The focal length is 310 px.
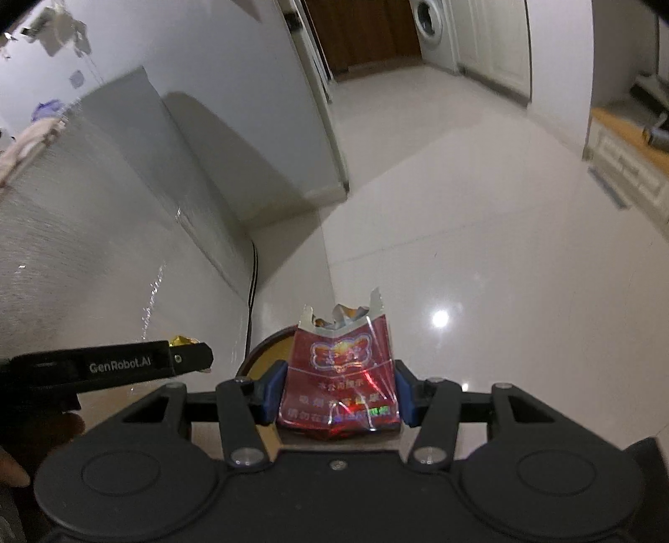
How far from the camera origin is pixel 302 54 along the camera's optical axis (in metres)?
0.704

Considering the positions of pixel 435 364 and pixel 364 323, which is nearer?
pixel 364 323

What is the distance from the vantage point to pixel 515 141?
112.3 cm

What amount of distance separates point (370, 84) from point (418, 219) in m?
1.681

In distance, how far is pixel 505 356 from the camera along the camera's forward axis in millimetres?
631

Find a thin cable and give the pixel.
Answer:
(253, 272)

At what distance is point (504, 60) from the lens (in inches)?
46.50

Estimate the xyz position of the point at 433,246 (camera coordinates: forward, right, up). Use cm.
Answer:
(87.5, 26.7, 13.0)

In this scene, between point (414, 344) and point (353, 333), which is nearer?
point (353, 333)

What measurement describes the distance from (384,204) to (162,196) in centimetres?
72.1

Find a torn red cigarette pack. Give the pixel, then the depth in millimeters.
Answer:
[341,376], 121 millimeters

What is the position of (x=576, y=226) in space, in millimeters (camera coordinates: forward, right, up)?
(776, 751, 206)

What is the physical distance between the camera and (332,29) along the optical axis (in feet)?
6.625

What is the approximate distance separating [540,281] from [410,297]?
362 mm

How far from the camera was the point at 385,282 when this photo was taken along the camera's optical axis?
84.3 cm

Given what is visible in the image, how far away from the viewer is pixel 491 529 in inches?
1.35

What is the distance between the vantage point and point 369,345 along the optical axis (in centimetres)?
13.2

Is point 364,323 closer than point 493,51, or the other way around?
point 364,323

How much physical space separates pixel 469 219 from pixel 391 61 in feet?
7.571
